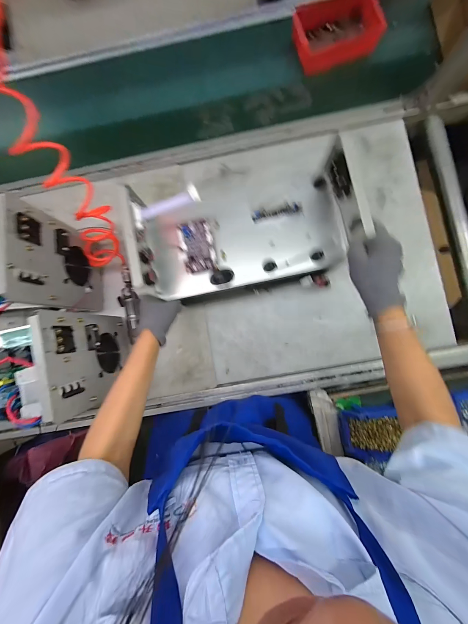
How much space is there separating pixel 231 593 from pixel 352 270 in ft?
1.230

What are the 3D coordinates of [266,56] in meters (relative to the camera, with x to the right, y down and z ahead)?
(0.095, -0.743, 0.749)

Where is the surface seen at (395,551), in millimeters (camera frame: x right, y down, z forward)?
(126, 187, 201)

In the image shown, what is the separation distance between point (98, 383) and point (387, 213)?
30.62 inches

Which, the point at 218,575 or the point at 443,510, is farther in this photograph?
the point at 443,510

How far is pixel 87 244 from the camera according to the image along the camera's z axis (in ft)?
1.958

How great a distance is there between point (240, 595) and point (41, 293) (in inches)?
20.73

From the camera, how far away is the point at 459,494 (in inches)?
8.96

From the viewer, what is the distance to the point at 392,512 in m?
0.241

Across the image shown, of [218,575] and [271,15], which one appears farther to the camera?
[271,15]

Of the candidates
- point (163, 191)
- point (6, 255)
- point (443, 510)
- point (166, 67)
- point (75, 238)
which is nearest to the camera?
point (443, 510)

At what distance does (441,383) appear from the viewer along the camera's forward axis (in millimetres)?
344

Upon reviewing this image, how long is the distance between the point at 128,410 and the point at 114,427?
0.030 metres

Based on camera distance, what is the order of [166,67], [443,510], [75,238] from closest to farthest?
[443,510], [75,238], [166,67]

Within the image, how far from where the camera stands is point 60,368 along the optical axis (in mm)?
420

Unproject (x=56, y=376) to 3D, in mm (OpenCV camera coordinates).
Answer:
(-281, 103, 407)

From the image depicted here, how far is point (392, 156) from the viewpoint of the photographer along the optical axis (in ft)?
2.117

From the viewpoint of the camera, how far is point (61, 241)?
524 millimetres

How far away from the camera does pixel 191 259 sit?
1.537ft

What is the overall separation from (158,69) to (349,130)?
1.905ft

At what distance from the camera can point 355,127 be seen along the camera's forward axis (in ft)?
2.168

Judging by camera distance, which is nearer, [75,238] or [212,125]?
[75,238]

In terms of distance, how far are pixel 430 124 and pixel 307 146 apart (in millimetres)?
333
